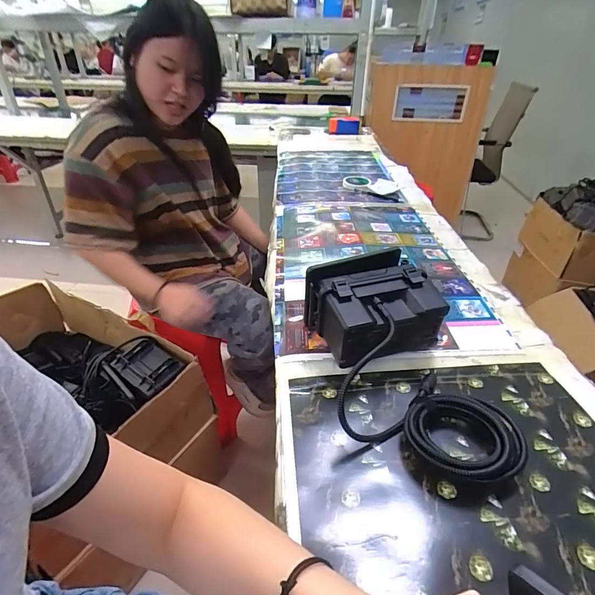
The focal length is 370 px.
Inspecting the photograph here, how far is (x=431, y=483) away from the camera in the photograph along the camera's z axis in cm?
39.7

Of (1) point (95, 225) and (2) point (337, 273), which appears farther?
(1) point (95, 225)

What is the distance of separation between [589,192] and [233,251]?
4.634 ft

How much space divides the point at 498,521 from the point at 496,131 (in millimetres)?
2227

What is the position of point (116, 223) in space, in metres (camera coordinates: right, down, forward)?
(-0.411, -0.167, 0.848)

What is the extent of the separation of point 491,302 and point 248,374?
712 mm

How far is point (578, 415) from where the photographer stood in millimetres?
475

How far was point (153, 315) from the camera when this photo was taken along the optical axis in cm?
102.9

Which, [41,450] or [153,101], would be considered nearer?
[41,450]

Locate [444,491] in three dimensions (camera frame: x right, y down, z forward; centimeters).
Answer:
(15.4, 20.3, 39.1)

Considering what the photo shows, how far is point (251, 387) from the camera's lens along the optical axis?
112.4 centimetres

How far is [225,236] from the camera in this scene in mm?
1076

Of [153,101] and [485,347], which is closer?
[485,347]

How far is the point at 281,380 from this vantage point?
0.534 meters

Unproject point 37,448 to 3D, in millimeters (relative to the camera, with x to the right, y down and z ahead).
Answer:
(-168, 97, 242)

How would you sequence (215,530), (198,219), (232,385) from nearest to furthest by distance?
1. (215,530)
2. (198,219)
3. (232,385)

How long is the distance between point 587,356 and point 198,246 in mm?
1308

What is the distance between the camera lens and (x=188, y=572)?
0.973 feet

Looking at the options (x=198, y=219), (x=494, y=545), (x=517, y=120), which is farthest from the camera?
(x=517, y=120)

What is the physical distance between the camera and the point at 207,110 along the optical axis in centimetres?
101.6

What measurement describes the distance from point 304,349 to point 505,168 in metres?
2.200

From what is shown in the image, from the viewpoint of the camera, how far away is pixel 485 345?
1.901 feet

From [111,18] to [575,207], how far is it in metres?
2.488
